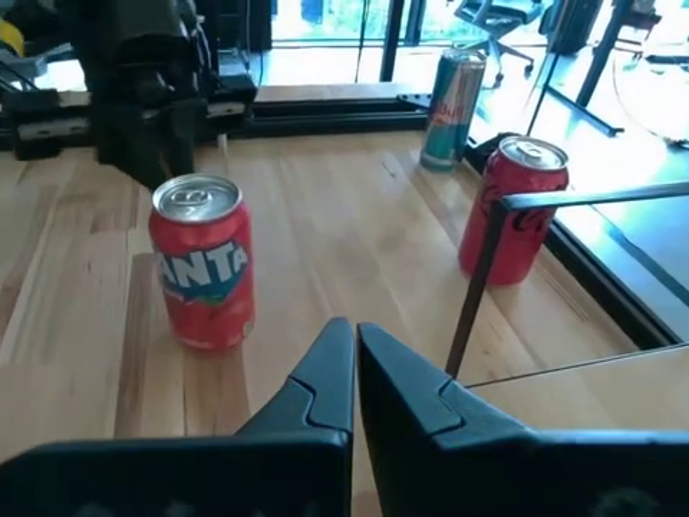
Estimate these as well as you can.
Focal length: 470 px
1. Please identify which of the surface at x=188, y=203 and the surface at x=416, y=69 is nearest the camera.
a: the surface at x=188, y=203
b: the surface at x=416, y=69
a
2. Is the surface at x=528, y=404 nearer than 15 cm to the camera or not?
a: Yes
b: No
b
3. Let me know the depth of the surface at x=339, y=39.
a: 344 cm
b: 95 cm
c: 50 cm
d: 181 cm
a
